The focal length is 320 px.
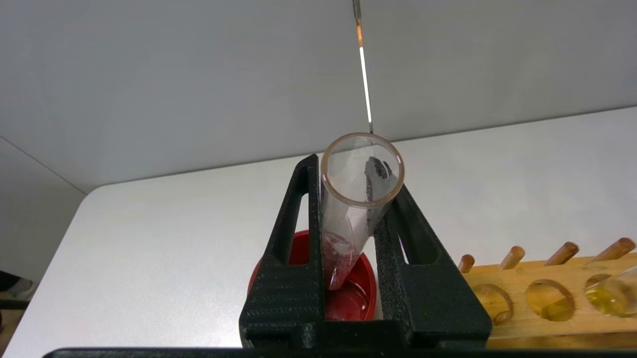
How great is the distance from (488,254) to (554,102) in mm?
179

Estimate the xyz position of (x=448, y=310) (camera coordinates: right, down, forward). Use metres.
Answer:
(0.029, 0.029, 0.069)

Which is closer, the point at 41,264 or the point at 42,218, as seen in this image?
the point at 42,218

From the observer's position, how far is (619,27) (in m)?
0.26

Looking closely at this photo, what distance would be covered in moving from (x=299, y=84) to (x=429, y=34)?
122 millimetres

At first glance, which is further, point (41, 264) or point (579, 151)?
point (41, 264)

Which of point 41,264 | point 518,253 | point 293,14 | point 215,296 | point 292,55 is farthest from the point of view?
point 41,264

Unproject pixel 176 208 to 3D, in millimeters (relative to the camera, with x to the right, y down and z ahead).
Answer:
(-169, 39, 390)

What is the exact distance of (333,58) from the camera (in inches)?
11.28

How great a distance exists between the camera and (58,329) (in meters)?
0.33

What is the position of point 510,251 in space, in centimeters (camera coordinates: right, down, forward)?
(12.6, 4.8, 20.5)

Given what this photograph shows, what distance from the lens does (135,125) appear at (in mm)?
354

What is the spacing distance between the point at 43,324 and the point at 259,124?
31.6 centimetres

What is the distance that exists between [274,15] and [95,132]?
0.839ft

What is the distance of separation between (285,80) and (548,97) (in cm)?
26.3

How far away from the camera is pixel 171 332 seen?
0.30 m

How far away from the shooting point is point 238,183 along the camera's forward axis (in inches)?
15.37

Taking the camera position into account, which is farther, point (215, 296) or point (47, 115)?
point (47, 115)

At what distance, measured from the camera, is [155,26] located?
26.2 centimetres

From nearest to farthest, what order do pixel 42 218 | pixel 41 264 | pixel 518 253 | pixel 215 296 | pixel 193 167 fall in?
1. pixel 518 253
2. pixel 215 296
3. pixel 193 167
4. pixel 42 218
5. pixel 41 264

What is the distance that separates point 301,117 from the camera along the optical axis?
13.55 inches

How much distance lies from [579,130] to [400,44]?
0.21m

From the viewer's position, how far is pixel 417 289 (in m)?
0.07
